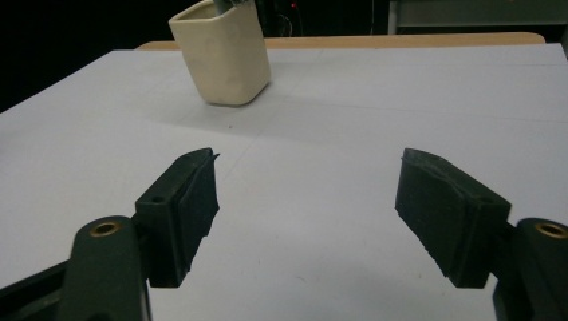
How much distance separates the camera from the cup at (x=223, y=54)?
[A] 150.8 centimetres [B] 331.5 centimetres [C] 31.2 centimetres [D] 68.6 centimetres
C

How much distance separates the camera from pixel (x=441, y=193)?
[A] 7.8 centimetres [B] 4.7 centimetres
A

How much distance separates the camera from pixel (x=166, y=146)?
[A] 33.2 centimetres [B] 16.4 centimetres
A

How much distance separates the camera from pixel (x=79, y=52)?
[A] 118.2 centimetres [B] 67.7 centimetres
A

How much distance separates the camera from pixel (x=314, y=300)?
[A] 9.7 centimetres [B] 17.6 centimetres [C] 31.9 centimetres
B

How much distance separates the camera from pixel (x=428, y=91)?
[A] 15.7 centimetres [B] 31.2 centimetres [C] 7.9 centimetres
B

